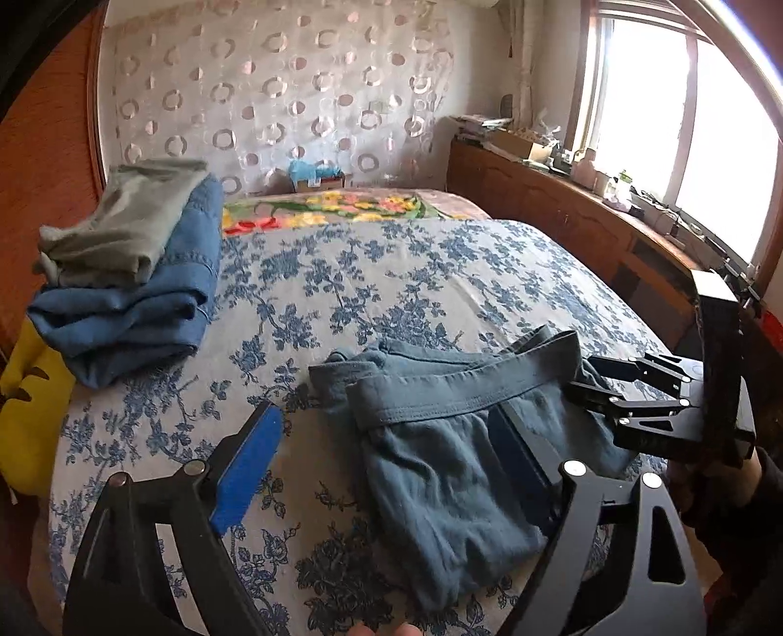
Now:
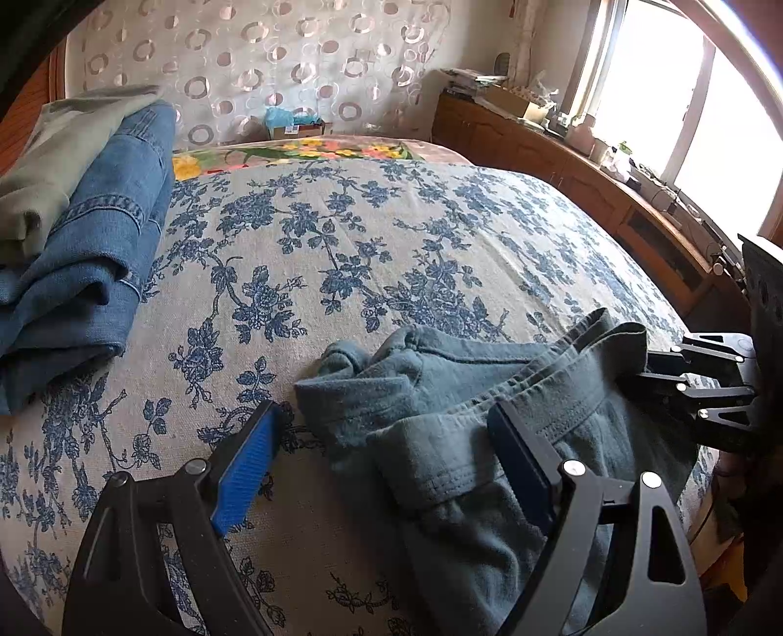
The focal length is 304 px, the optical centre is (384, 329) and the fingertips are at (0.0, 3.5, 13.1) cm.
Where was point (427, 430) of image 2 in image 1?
[375, 384]
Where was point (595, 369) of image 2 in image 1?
[527, 368]
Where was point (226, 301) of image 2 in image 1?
[268, 325]
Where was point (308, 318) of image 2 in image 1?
[321, 336]
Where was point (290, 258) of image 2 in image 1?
[310, 299]
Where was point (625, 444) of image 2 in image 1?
[552, 423]
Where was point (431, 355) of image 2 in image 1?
[397, 356]
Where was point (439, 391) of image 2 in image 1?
[396, 372]
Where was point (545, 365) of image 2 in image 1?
[480, 363]
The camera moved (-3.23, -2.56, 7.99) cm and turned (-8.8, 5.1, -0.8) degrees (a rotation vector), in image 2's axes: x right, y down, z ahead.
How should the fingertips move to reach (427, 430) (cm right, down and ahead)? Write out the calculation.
In image 1: (375, 384)
Lens distortion: small
Without the rotation = (375, 384) rotated by (8.8, -5.1, 0.8) degrees = (348, 337)
Shift in y = 337 - 430 = -93 px
Pixels from centre = 337 - 329 = 8 px
Depth = (focal length * move down - pixels from centre * move ahead) / shift = (304 * (-2.56) - 8 * 7.99) / (-93) = (-778.24 - 63.92) / (-93) = -842.16 / (-93) = 9.1 cm
Right of the camera ≈ 1.4 cm
Down from the camera ≈ 3.1 cm
Offset = (right, down, depth) - fingertips = (1.4, 3.1, 9.1) - (0.0, 3.5, 13.1) = (1.4, -0.4, -4.0) cm
Between the fingers? maybe
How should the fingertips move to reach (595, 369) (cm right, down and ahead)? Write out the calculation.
In image 1: (527, 368)
Lens distortion: too large to triangulate
Depth by eye ≈ 13.5 cm
Right of the camera ≈ 11.5 cm
Down from the camera ≈ 2.1 cm
Offset = (right, down, depth) - fingertips = (11.5, 2.1, 13.5) - (0.0, 3.5, 13.1) = (11.5, -1.4, 0.4) cm
Between the fingers? no
